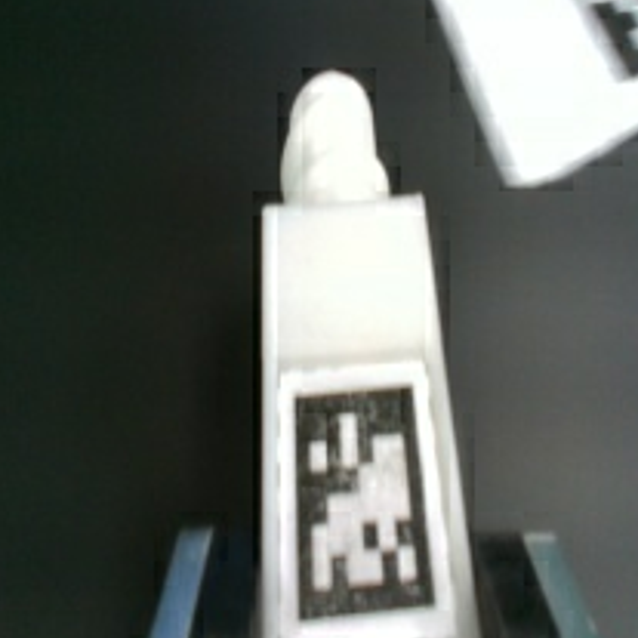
[request] depth of the point at x=627, y=392
[reply] Estimated at 15.8 centimetres.
[request] depth of the point at x=519, y=346
[reply] Estimated at 16.1 centimetres.
[request] depth of the point at x=621, y=445
[reply] Estimated at 15.3 centimetres.
[request] depth of the point at x=491, y=380
[reply] Estimated at 15.7 centimetres.
